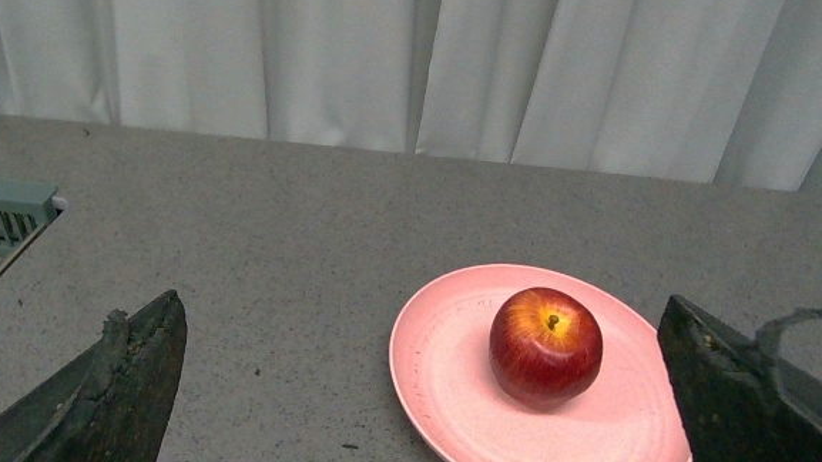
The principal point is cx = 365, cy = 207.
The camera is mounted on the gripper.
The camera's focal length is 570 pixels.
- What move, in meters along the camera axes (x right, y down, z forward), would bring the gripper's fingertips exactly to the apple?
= (0.112, 0.068, 0.286)
